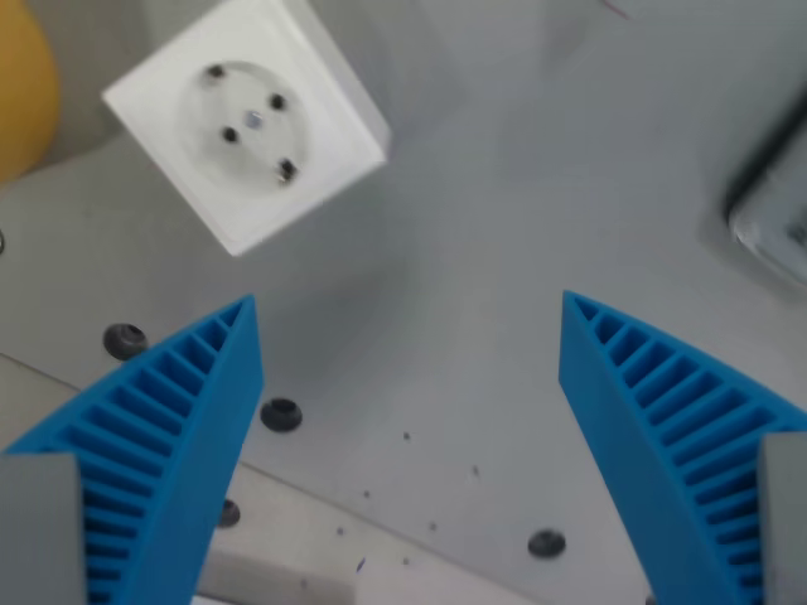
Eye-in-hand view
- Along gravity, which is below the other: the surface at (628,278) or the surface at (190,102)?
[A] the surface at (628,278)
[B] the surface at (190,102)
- A
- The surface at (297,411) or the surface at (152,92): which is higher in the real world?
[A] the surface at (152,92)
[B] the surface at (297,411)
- A
